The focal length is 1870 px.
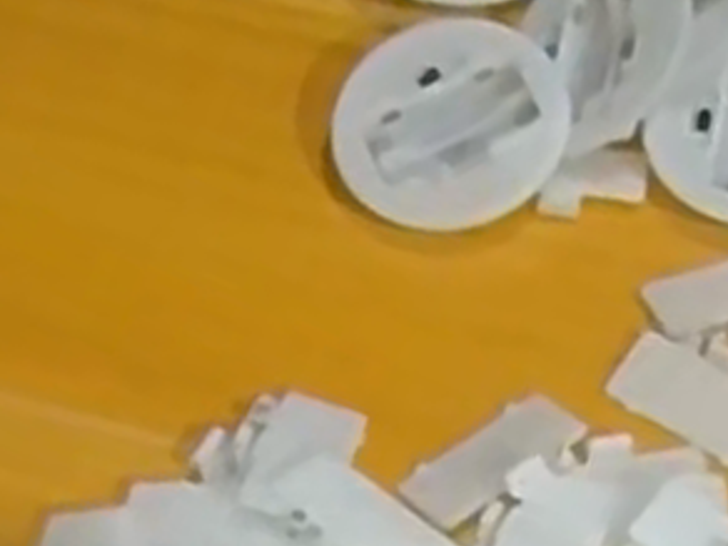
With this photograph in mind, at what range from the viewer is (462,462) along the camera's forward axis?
0.48 metres

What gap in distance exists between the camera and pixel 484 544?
18.19 inches

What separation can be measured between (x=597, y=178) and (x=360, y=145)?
6.9cm

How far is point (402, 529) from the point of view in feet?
1.51

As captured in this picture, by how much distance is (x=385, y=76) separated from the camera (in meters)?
0.55

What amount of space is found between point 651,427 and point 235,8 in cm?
19.8

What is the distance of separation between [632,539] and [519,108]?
0.14m

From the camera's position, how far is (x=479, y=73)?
0.54 metres

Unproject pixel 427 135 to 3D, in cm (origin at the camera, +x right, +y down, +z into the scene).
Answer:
(1.8, -3.9, 53.9)

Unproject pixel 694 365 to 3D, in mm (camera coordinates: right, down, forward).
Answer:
(89, 25, 501)

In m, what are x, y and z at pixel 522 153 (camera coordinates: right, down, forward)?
(0.045, -0.034, 0.534)

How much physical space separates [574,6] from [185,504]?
0.20 m

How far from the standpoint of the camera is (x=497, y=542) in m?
0.46

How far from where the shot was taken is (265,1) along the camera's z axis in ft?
1.96

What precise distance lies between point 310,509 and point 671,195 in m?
0.15

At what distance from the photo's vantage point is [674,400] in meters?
0.50

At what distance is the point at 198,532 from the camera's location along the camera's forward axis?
0.46 meters

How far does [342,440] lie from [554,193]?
103mm
